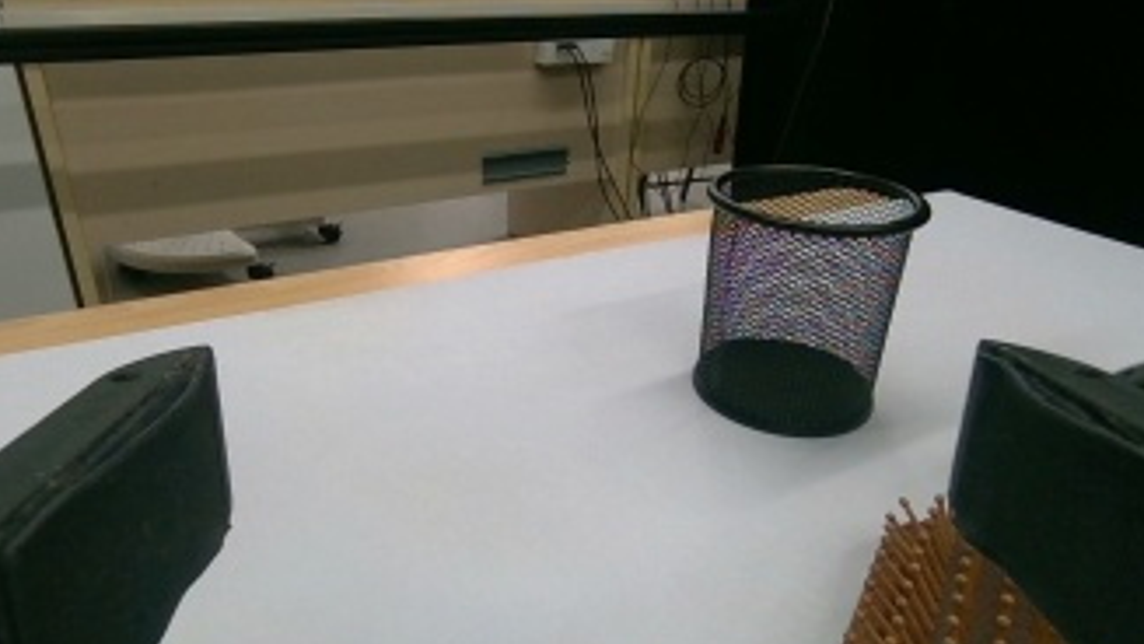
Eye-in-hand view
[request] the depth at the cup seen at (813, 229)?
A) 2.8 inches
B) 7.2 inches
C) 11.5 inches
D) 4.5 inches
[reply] C) 11.5 inches
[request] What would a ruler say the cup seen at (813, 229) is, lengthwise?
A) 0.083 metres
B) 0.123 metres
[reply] B) 0.123 metres
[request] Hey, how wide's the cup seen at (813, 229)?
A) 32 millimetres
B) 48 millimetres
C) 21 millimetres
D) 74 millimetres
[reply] D) 74 millimetres
